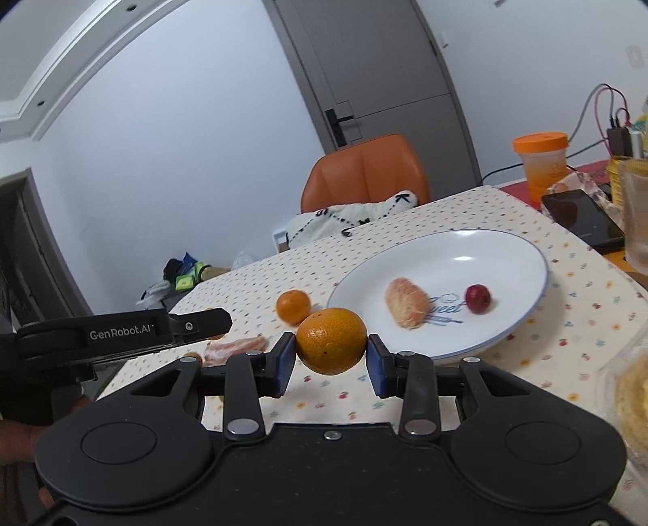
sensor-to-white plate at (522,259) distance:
24 centimeters
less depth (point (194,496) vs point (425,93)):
Point (194,496)
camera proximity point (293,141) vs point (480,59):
Point (480,59)
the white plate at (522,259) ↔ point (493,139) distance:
142 centimeters
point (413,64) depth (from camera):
144 centimeters
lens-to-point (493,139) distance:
131 centimeters
